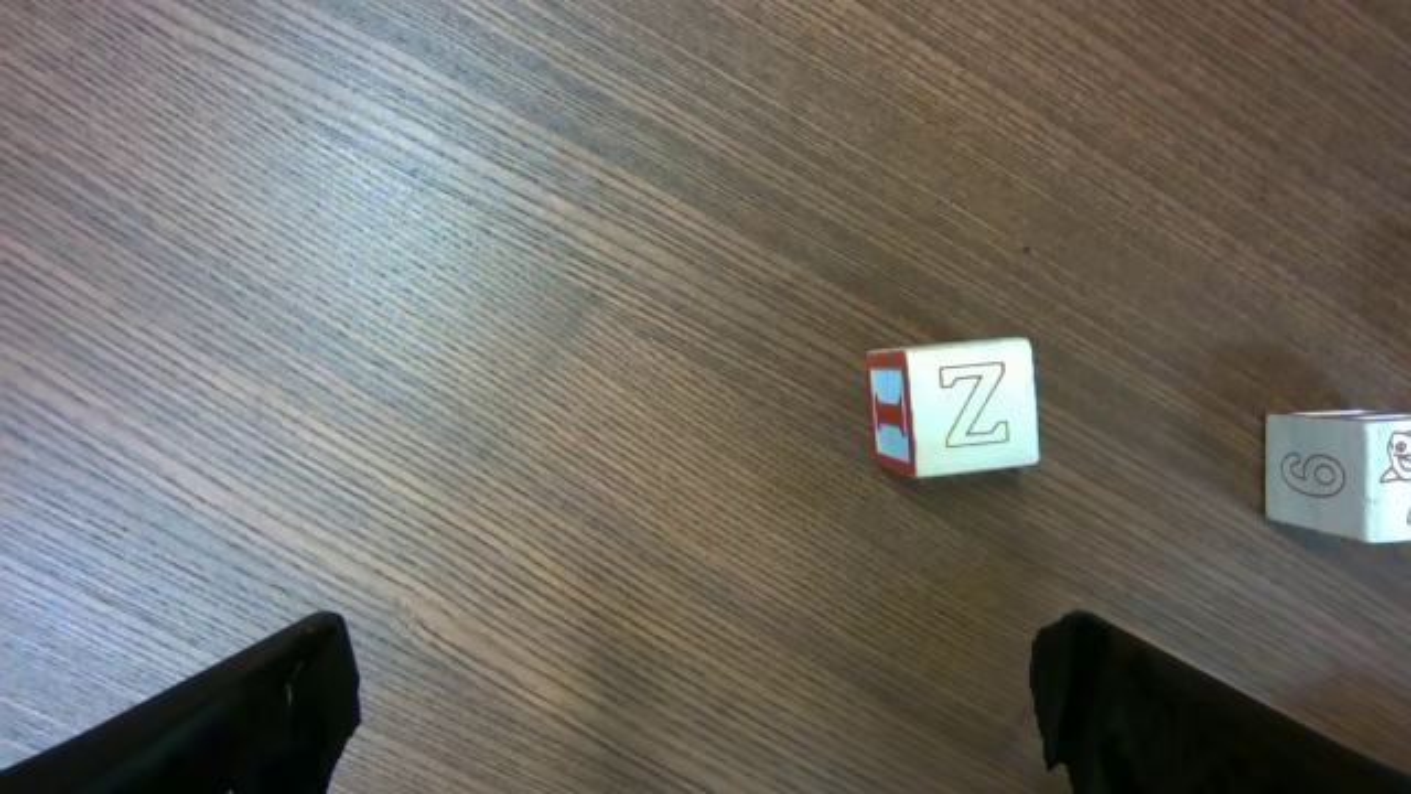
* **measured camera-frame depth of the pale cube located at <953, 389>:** 16 cm
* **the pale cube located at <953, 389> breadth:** 4 cm
